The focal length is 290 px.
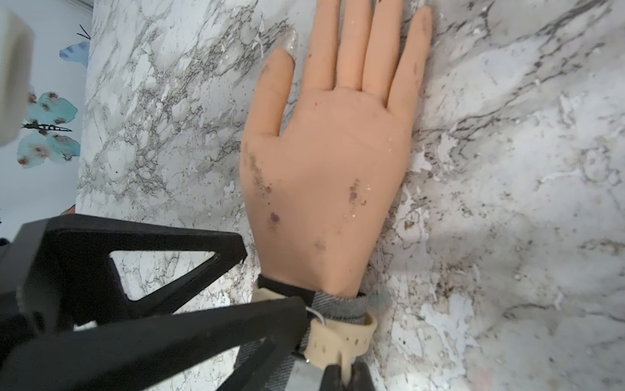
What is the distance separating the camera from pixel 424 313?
0.130 meters

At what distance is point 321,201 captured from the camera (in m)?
0.133

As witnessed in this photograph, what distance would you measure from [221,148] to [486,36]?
0.691 ft

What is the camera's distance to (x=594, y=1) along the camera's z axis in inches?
4.15

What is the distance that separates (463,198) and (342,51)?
0.090 m

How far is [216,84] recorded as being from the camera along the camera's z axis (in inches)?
11.23

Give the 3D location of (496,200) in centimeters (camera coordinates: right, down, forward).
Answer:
(7.9, 0.2, 11.7)

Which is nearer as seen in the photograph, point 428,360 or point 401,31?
point 428,360

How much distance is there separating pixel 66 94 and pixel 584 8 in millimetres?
781

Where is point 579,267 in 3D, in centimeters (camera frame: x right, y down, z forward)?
(9.7, 2.4, 9.6)

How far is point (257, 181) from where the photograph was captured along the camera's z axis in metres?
0.144

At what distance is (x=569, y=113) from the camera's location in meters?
0.105

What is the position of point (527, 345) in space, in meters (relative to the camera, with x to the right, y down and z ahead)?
(0.084, 0.054, 0.102)

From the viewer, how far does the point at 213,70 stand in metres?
0.292

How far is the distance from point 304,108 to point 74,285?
4.65 inches

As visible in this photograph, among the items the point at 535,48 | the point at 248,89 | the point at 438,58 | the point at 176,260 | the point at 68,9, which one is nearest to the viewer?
the point at 535,48

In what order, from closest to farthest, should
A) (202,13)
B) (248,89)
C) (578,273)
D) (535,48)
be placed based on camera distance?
(578,273) → (535,48) → (248,89) → (202,13)

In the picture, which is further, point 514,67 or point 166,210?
point 166,210

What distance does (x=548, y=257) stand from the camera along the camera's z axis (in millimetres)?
102

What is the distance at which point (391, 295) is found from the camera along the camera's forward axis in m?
0.142

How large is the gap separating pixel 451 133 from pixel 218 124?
0.678ft

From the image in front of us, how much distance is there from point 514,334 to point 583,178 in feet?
0.200
